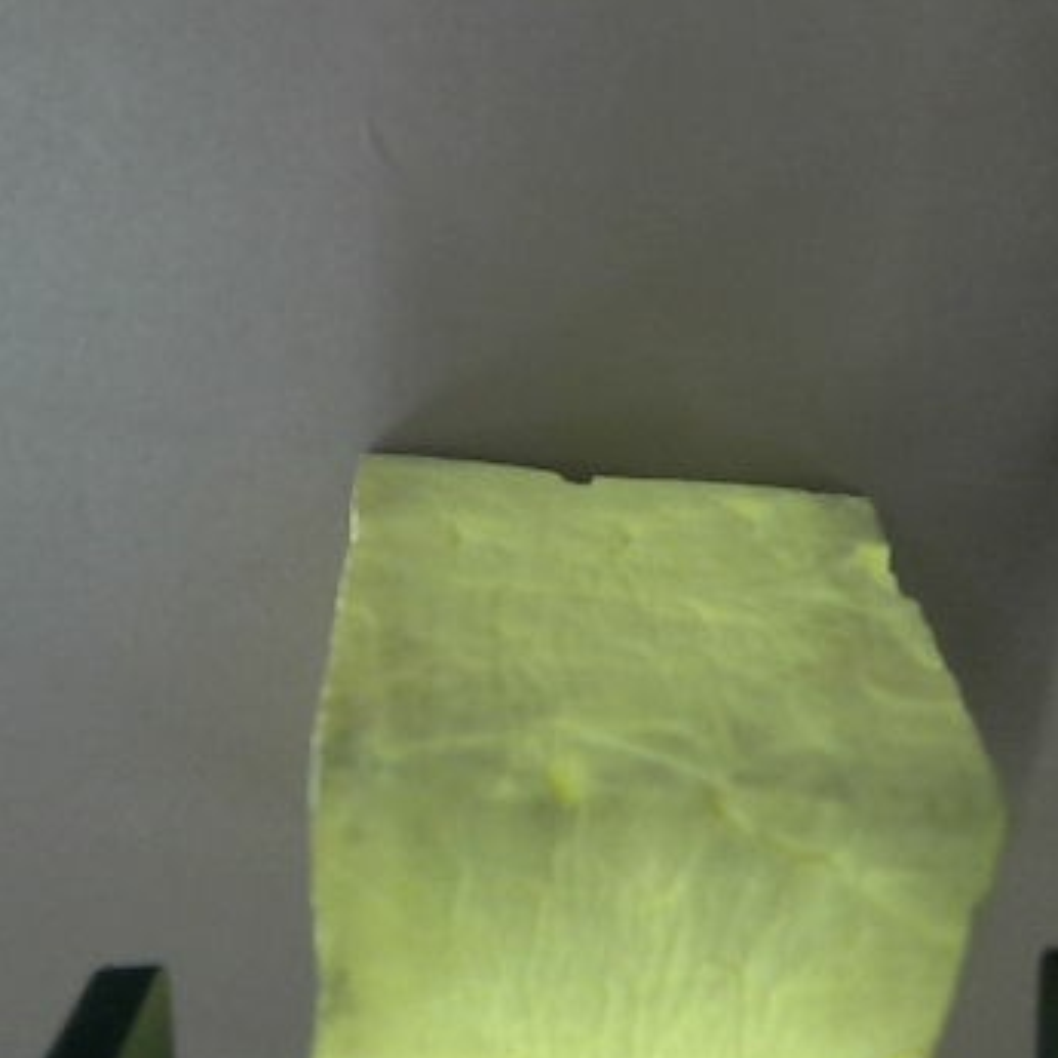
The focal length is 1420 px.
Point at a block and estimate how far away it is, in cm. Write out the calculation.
Location: (639, 844)
Opposite edges: (310, 824), (999, 847)
Size in the image = √((999 − 310)² + (847 − 824)²) = 689 px
Physical size ≈ 5.9 cm
Distance = focal length × physical size ÷ size in the image = 1420 × 5.9 ÷ 689 = 12.2 cm
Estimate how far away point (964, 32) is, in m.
0.148
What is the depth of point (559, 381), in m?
0.167
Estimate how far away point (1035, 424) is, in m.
0.168
